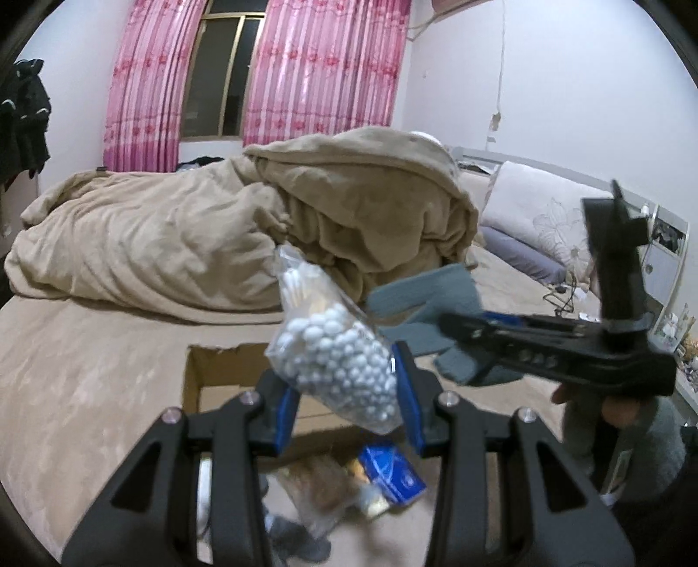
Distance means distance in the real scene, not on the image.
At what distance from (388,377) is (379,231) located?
1.123ft

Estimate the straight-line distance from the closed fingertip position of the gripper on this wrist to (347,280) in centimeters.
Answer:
39.0

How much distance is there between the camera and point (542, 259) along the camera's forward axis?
918 millimetres

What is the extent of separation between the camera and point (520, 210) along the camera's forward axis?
1.091 m

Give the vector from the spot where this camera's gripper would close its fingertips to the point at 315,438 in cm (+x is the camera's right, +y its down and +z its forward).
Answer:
(-2.8, 10.3, 7.6)

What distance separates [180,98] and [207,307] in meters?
2.677

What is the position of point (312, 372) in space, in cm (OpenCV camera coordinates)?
(-1.2, 3.2, 9.1)

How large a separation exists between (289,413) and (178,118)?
2.919 m

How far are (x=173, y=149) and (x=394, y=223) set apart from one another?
8.733ft

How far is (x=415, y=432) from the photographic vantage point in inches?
2.76

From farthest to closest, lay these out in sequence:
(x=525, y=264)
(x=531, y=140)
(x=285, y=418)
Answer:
(x=531, y=140)
(x=525, y=264)
(x=285, y=418)

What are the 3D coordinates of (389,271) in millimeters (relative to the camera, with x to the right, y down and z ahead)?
(88, -23, 554)

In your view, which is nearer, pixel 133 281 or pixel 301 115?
pixel 133 281

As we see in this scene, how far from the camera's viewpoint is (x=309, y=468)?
19.7cm

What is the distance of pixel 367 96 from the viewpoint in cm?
237.4

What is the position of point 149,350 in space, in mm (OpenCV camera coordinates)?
(-302, 104, 317)

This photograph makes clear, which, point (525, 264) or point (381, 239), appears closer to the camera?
point (381, 239)

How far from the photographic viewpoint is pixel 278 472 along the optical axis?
8.57 inches

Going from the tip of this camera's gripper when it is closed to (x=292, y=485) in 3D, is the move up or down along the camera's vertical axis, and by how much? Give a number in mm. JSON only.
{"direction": "down", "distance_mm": 152}

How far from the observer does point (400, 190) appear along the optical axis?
0.378m

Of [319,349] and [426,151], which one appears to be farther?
[426,151]

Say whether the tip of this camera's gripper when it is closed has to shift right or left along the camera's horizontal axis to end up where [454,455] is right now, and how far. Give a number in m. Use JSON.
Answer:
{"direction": "right", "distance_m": 0.027}

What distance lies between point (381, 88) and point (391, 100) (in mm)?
172

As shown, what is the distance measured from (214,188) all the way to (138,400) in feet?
1.609

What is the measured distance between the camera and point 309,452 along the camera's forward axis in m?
0.220

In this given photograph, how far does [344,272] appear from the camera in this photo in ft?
1.718

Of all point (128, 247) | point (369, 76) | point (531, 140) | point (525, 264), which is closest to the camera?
point (128, 247)
